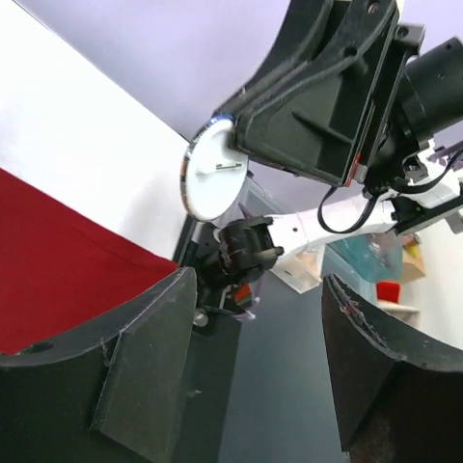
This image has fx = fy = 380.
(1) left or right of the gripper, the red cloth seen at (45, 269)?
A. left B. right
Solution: A
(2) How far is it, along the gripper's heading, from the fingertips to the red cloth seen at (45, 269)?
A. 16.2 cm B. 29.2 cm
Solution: A
